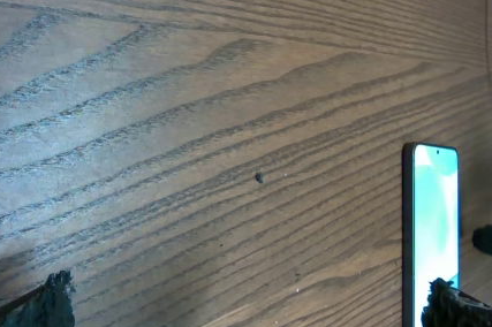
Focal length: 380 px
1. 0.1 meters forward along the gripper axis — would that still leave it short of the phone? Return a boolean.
True
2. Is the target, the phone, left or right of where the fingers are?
Right.
